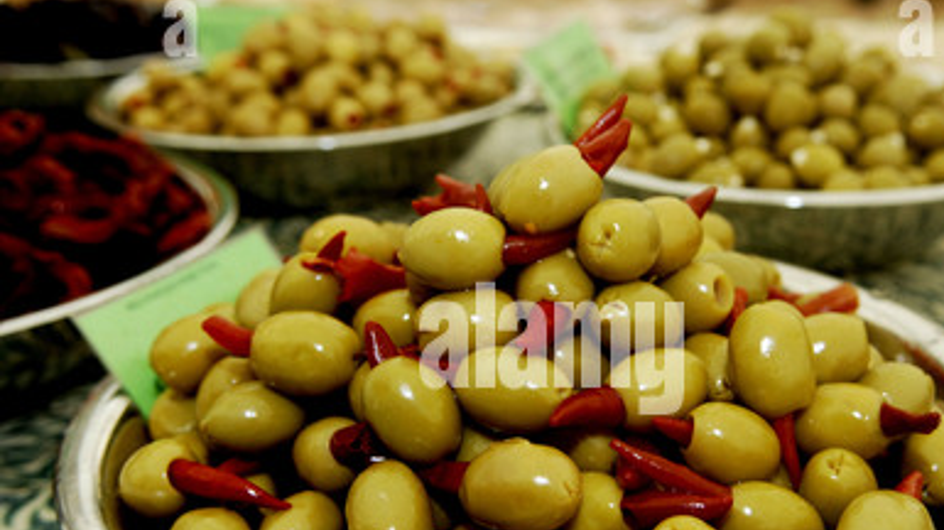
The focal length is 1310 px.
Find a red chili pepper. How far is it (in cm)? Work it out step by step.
Location: (221, 484)
Opposite edges: (170, 469), (290, 504)
Size in pixels = √((290 − 170)² + (504 − 469)²) = 125 px
Physical size ≈ 3.3 cm
Distance from the camera = focal length × physical size / size in pixels = 1310 × 3.3 / 125 = 34.6 cm
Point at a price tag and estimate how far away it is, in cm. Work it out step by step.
Location: (170, 305)
Opposite edges: (101, 361), (266, 236)
Size in pixels = √((266 − 101)² + (361 − 236)²) = 207 px
Physical size ≈ 6.6 cm
Distance from the camera = focal length × physical size / size in pixels = 1310 × 6.6 / 207 = 41.8 cm
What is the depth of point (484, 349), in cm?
34.0
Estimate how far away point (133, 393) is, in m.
0.397
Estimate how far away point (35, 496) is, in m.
0.420
